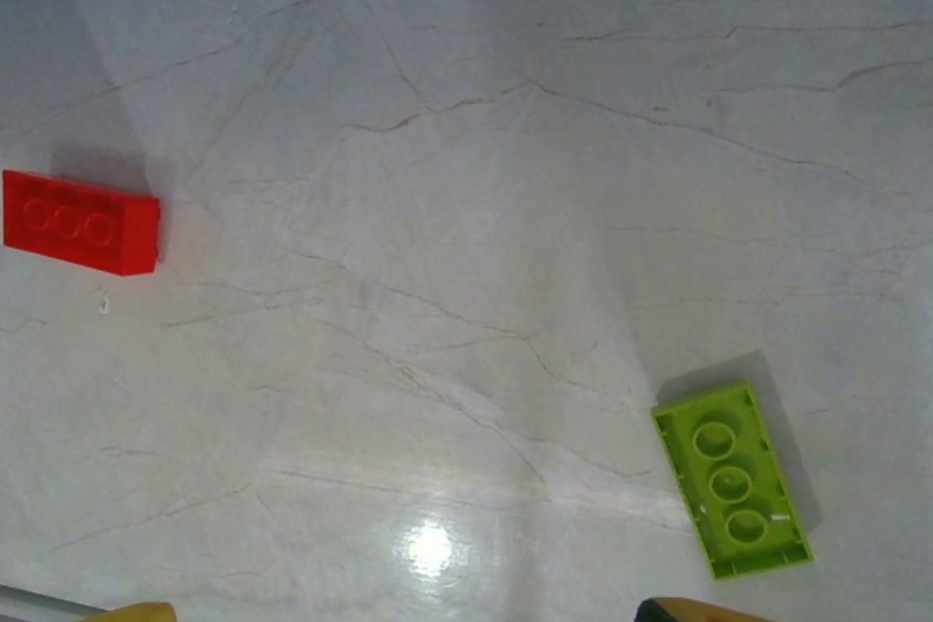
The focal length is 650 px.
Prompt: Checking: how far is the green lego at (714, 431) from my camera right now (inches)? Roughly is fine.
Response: Around 8 inches.

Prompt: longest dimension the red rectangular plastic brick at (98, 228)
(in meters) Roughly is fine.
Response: Around 0.07 meters.

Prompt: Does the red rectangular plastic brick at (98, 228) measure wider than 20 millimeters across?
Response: Yep.

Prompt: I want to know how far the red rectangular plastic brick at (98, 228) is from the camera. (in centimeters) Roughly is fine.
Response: Around 26 centimeters.

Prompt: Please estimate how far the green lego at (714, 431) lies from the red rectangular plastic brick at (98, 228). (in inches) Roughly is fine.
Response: Around 10 inches.

